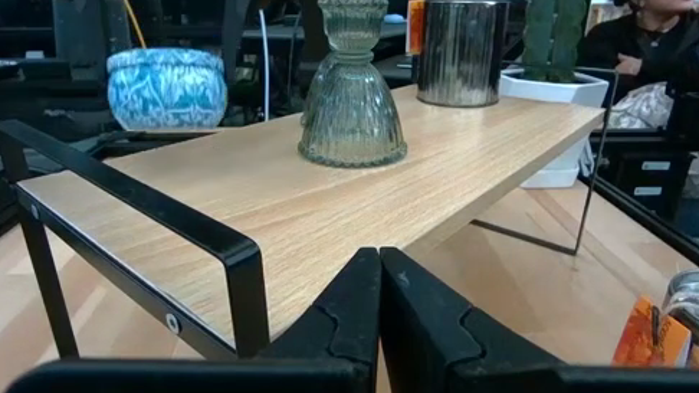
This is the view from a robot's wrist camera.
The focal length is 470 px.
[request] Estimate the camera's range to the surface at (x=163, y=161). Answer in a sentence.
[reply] From the lens, the surface at (x=163, y=161) is about 263 millimeters away.
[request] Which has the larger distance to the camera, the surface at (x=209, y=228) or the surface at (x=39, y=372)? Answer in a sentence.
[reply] Of the two, the surface at (x=209, y=228) and the surface at (x=39, y=372), the farther is the surface at (x=209, y=228).
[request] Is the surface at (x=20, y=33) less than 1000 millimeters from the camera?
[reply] No
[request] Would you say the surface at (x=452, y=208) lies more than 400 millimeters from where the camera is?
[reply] No
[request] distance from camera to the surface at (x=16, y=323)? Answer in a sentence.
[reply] Looking through the camera, the surface at (x=16, y=323) is about 349 millimeters away.
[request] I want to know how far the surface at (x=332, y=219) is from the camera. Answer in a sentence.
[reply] The surface at (x=332, y=219) sits 199 millimeters from the camera.
